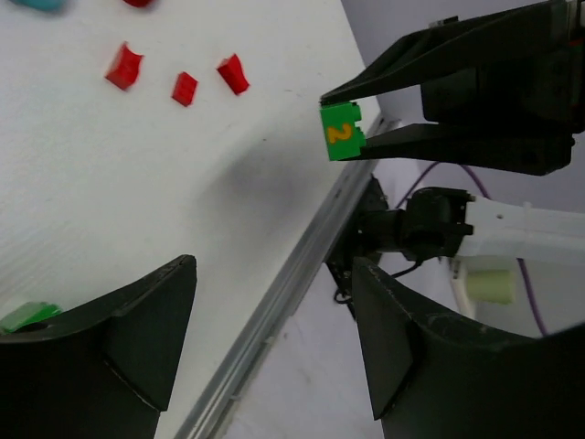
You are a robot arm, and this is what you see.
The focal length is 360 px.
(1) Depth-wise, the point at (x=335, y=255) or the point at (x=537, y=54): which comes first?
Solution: the point at (x=537, y=54)
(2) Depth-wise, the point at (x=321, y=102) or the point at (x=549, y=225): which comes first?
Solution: the point at (x=321, y=102)
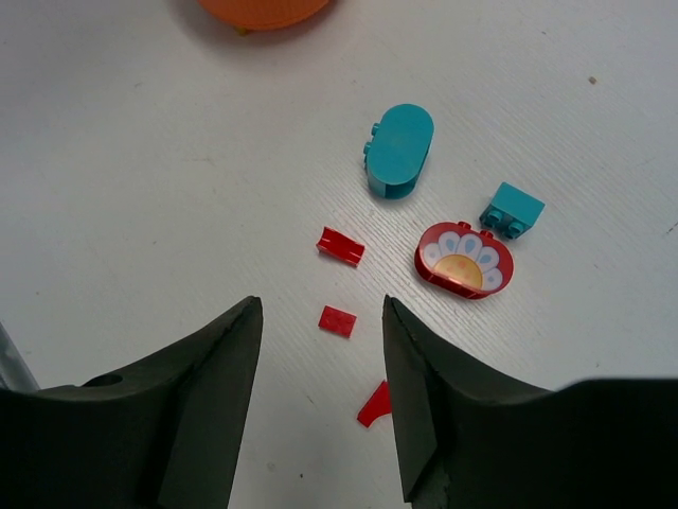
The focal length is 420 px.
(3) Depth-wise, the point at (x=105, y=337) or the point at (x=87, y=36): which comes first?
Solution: the point at (x=105, y=337)
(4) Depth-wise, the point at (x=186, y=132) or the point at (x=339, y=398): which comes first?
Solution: the point at (x=339, y=398)
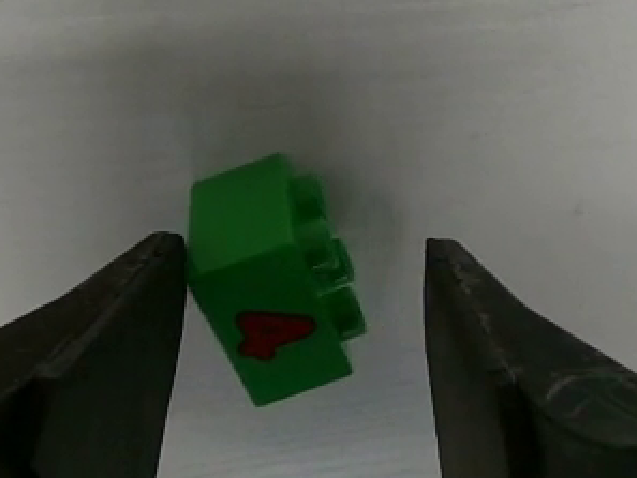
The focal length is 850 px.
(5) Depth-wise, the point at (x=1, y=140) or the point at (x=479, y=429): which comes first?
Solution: the point at (x=479, y=429)
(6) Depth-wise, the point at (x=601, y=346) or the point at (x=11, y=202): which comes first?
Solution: the point at (x=11, y=202)
